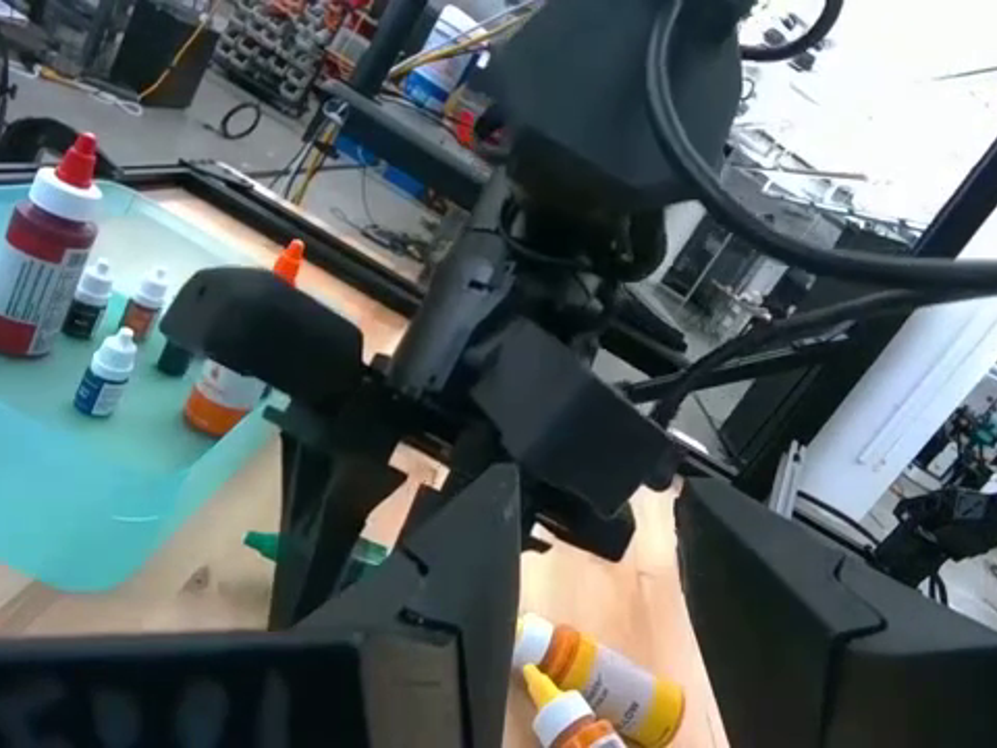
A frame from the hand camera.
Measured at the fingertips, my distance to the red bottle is 14.4 inches.
